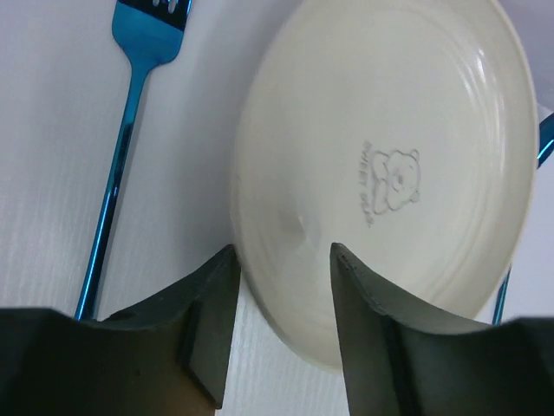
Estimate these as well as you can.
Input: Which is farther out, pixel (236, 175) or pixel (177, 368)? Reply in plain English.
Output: Pixel (236, 175), it's more distant.
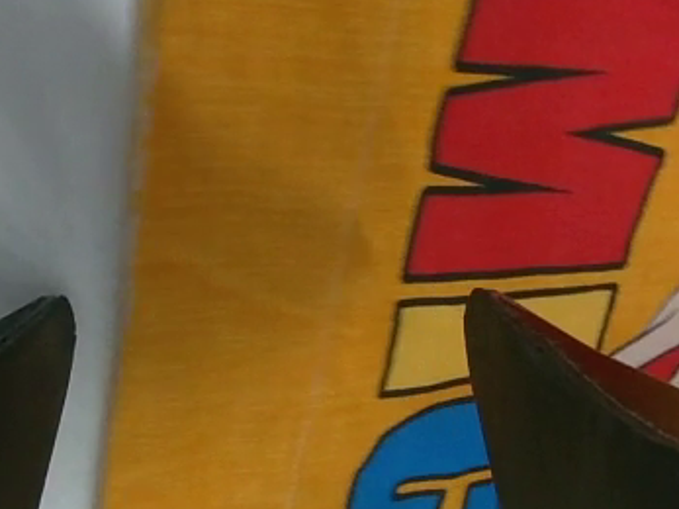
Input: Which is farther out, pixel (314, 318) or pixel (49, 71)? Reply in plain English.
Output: Pixel (314, 318), it's more distant.
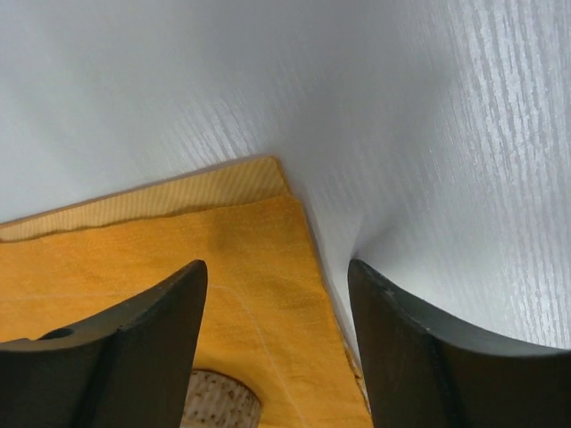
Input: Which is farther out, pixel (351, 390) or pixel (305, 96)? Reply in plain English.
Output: Pixel (351, 390), it's more distant.
